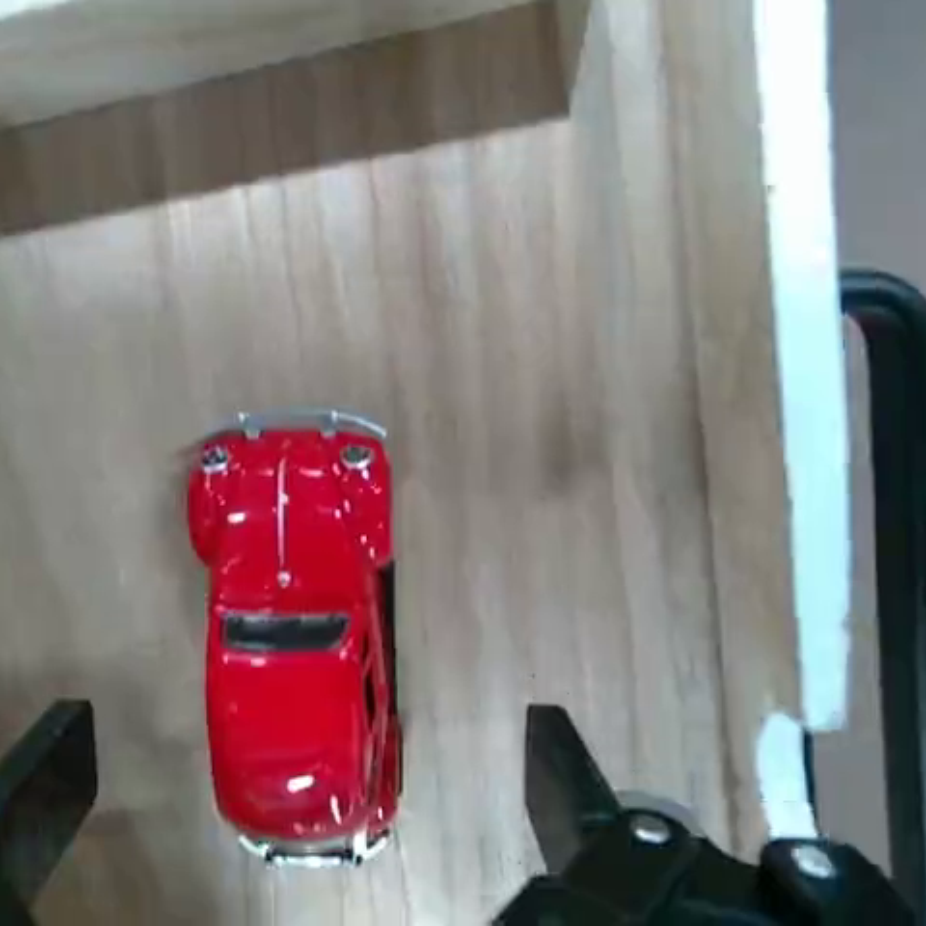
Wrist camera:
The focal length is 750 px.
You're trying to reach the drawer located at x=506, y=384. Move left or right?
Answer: right
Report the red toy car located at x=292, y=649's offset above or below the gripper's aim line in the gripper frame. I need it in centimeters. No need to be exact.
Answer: 2 up
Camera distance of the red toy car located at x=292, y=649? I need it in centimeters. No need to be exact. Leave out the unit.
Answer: 15
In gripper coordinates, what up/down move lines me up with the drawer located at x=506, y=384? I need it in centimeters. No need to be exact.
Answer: 7 up
